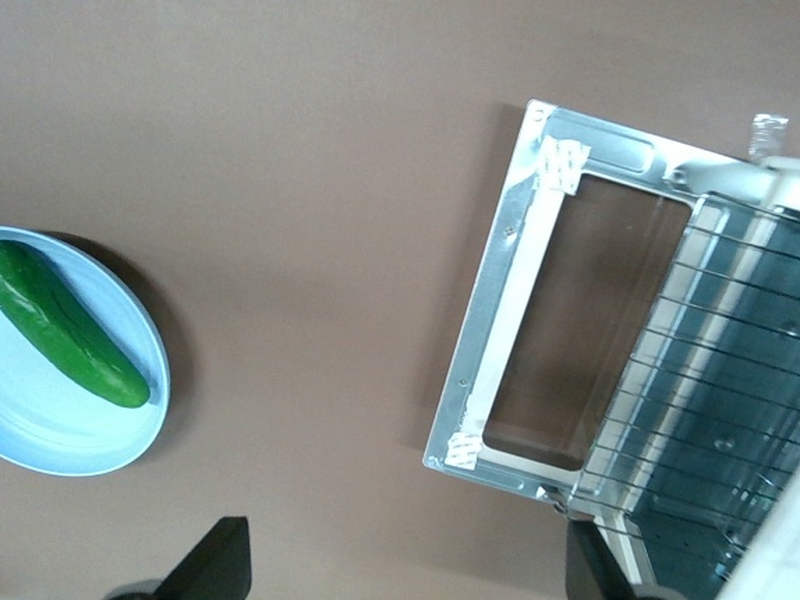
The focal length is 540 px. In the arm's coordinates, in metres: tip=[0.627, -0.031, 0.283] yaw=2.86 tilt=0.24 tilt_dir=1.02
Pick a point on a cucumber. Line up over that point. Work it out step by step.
Cucumber: at (38, 303)
Where the gripper would land: (463, 275)
Offset right in the picture ≈ -0.330 m
Offset up in the picture ≈ -0.009 m
Picture right, in the arm's axes = (cos(yaw), sin(yaw)) = (cos(2.86), sin(2.86)) = (-0.961, 0.278)
Picture up, in the arm's axes = (-sin(yaw), cos(yaw)) = (-0.278, -0.961)
Move = offset right · picture right + offset up · picture up = -0.330 · (-0.961, 0.278) + (-0.009) · (-0.278, -0.961) = (0.320, -0.083) m
Target = tip + move = (0.627, -0.031) + (0.320, -0.083) = (0.947, -0.114) m
Length of the move = √(0.320² + (-0.083)²) = 0.331 m
Lined up to begin with (within 0.02 m)? 0.331 ≥ 0.02, so no
